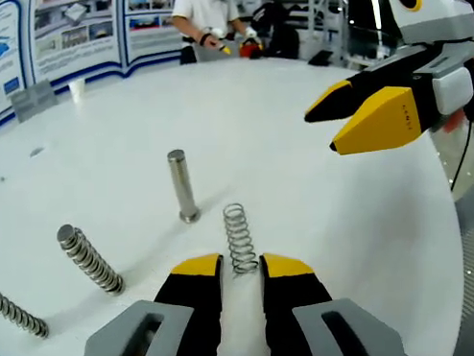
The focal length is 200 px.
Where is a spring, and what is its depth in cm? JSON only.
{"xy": [239, 234], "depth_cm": 13.8}
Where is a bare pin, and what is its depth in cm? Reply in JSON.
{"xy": [181, 185], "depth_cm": 13.2}
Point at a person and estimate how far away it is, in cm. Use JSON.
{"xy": [204, 14], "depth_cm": 110.8}
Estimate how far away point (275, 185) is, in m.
0.186
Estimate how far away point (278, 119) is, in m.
0.324
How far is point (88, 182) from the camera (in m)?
0.186
